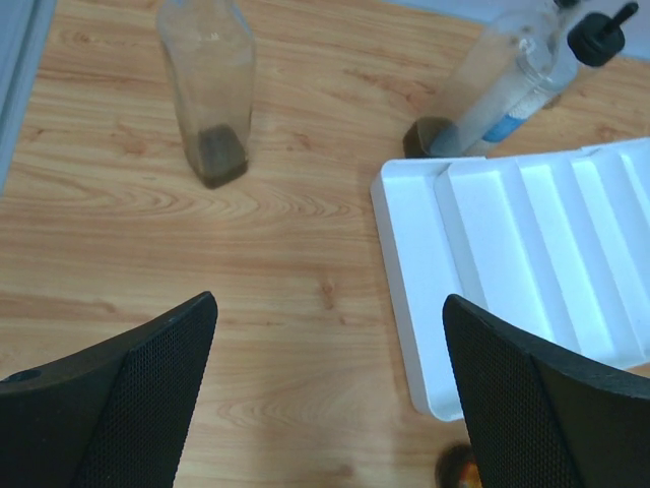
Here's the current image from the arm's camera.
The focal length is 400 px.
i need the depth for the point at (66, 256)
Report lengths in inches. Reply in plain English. The point at (66, 256) sits 14.6 in from the camera.
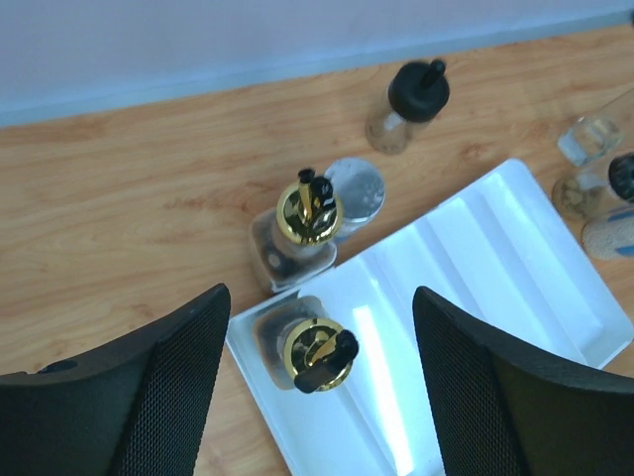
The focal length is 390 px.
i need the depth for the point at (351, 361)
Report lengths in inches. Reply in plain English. The point at (351, 361) sits 6.8 in from the camera.
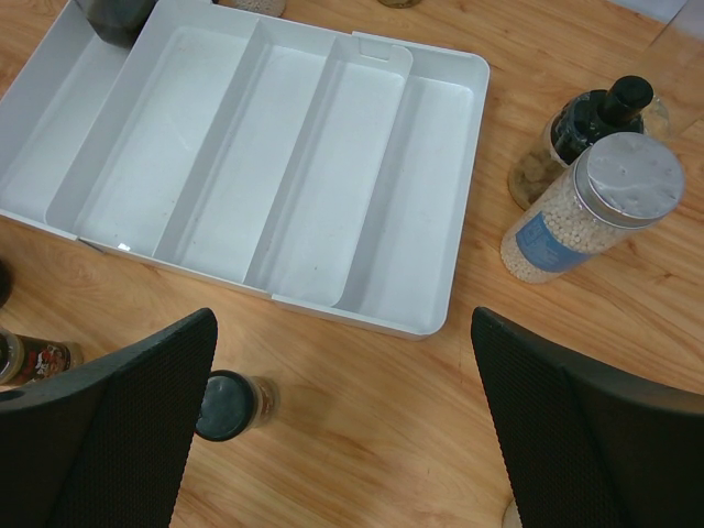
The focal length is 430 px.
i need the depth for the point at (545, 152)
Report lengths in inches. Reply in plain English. The point at (545, 152) sits 13.0 in from the camera.
